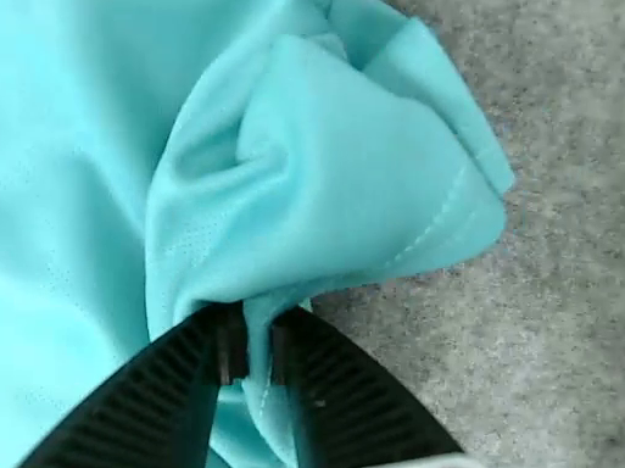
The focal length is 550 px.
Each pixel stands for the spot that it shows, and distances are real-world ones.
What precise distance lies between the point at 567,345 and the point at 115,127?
131 millimetres

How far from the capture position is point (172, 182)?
0.132 m

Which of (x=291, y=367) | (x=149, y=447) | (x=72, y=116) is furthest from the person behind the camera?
(x=72, y=116)

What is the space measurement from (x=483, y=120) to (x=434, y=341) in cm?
6.0

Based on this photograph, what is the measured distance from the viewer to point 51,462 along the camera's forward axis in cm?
8.0

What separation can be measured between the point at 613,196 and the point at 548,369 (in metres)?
0.048

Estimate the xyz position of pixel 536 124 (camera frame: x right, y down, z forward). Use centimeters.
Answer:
(5.5, -2.7, 14.0)

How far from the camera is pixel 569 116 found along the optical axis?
140mm

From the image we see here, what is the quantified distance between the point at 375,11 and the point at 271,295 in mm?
71

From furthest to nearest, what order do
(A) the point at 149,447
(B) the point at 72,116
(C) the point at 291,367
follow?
(B) the point at 72,116
(C) the point at 291,367
(A) the point at 149,447

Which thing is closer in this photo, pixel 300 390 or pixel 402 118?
pixel 300 390

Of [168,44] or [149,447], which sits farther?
[168,44]

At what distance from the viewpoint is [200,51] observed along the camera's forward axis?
13.4 centimetres

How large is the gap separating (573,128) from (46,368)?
0.516 feet

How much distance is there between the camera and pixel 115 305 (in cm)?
15.0

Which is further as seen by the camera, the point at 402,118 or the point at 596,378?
the point at 596,378

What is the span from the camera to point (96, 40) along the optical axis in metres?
0.130

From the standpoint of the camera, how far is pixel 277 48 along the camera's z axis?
12.4 cm

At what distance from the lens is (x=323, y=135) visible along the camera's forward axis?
0.395 feet

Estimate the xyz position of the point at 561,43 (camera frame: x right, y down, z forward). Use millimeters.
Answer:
(59, -45, 136)

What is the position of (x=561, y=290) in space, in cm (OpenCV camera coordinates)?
(6.4, 1.5, 15.0)

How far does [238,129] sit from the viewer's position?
13.1 centimetres
